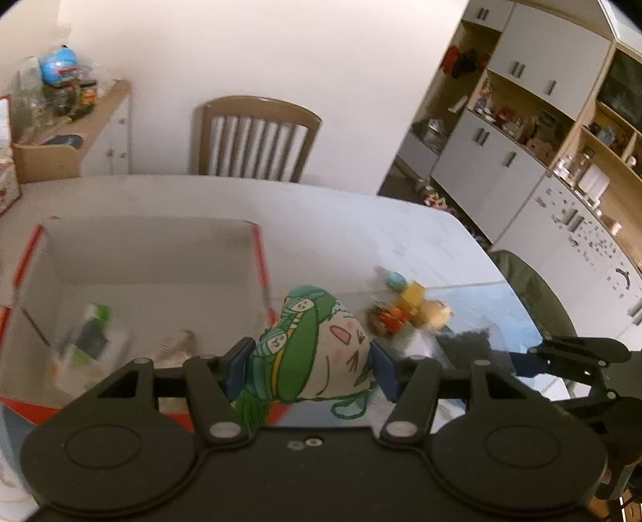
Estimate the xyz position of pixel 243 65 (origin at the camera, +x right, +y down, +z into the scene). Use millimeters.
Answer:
(-267, -750, 875)

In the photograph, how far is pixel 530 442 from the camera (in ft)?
0.15

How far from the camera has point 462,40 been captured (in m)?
2.02

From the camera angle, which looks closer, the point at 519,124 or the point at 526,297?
the point at 526,297

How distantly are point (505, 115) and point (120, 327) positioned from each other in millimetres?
3103

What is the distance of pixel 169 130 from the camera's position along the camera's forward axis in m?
0.98

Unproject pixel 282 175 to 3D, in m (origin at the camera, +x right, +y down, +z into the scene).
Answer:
(-0.140, -0.391, 1.155)

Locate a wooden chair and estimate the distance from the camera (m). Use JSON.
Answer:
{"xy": [254, 140], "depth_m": 1.010}

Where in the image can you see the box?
(257, 257)

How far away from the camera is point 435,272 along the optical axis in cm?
56.5

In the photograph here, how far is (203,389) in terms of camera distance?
0.08 meters

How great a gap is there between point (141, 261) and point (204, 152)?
2.539ft

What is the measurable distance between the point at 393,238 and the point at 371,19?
881mm

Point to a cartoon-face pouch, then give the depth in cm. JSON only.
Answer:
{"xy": [317, 344], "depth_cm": 12.4}

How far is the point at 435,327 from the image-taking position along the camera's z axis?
0.43m

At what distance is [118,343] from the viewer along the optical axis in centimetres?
27.6

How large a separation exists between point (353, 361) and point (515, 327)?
58.5 cm

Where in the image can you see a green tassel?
(250, 406)

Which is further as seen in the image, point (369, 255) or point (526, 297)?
point (526, 297)

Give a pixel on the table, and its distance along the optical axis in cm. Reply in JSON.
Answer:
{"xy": [360, 224], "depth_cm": 58.8}

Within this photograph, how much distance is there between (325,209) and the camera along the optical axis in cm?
58.5

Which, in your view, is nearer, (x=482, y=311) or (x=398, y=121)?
(x=482, y=311)
